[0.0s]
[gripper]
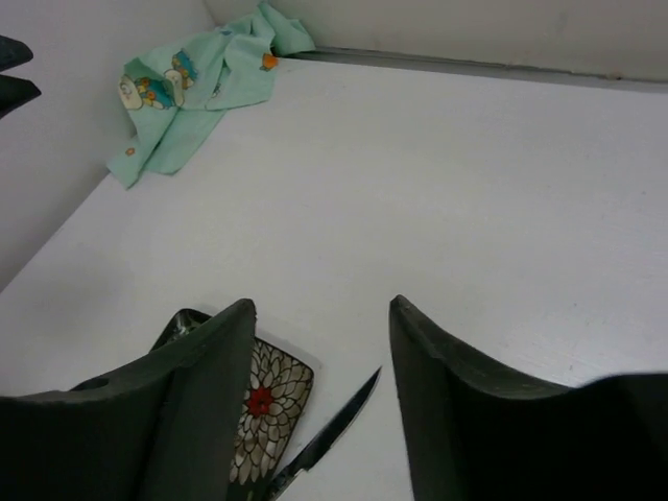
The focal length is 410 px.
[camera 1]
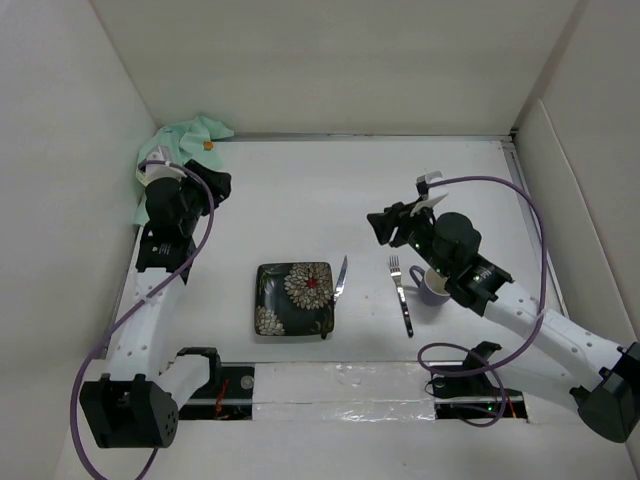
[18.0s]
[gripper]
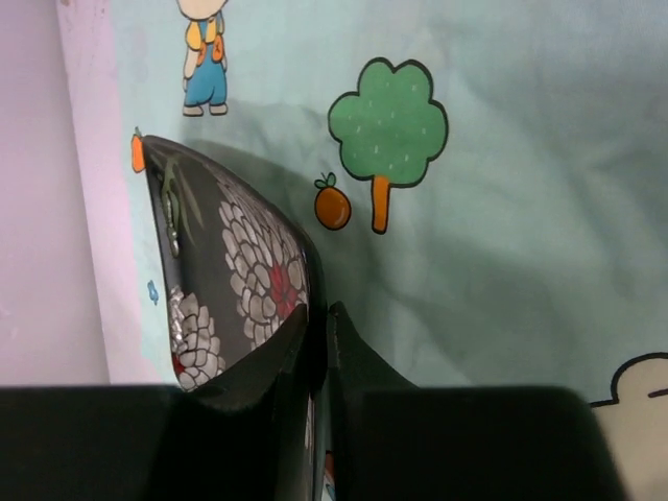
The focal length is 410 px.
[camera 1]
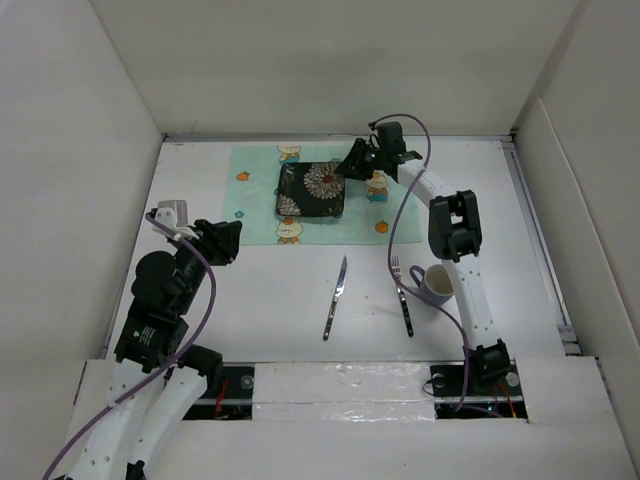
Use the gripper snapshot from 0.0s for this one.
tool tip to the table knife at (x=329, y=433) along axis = 3 cm
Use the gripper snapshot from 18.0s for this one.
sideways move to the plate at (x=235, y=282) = 5 cm left
